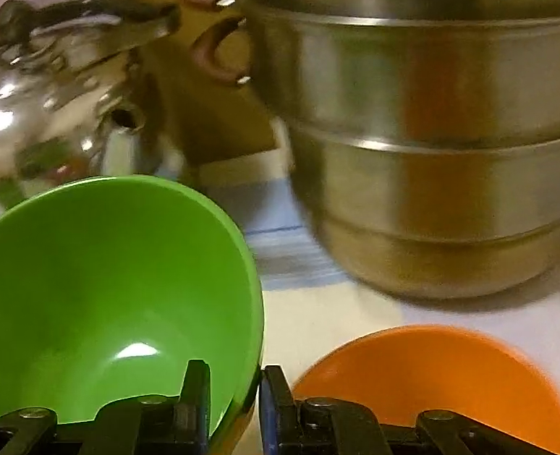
The estimated depth of pixel 481,377 from the camera is 11 in.
The estimated depth of pixel 105,341 from the camera is 8 in.
The estimated depth of pixel 492,146 from the camera is 11 in.
The estimated depth of pixel 262,90 from the camera is 15 in.
The estimated depth of pixel 152,257 from the camera is 8 in.
The estimated depth of pixel 129,287 from the camera is 8 in.
